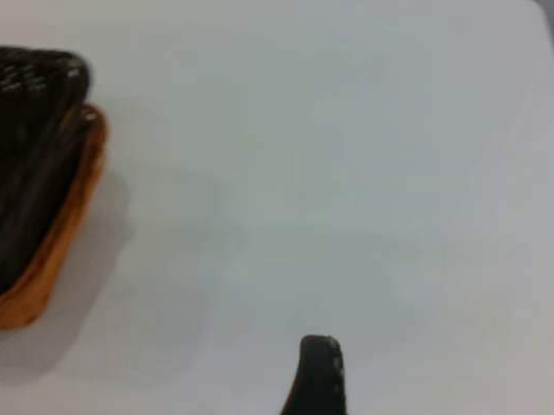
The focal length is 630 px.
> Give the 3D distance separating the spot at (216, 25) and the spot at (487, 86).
29.2 cm.
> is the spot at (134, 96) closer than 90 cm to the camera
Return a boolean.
True
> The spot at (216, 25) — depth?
69.6 cm.
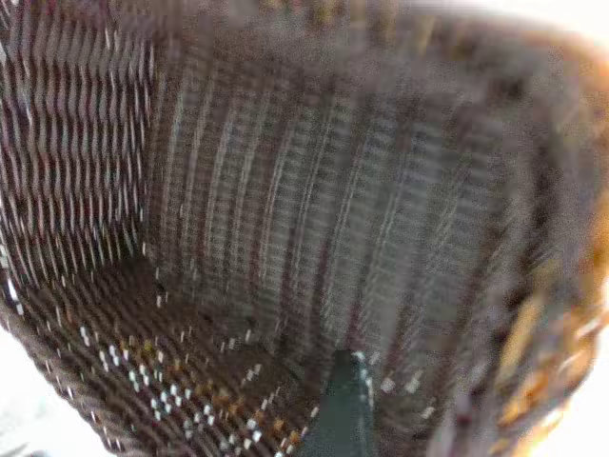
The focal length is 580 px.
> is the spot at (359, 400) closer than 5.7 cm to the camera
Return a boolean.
False
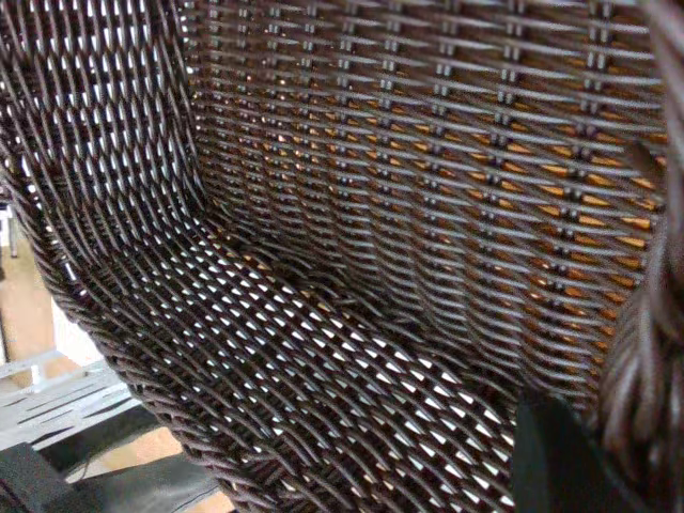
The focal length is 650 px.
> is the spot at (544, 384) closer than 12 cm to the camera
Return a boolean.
False
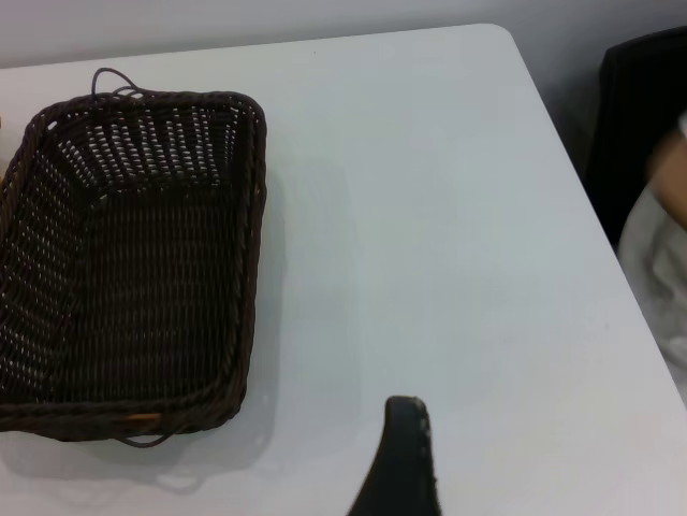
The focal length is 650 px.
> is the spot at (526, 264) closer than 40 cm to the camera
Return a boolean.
False
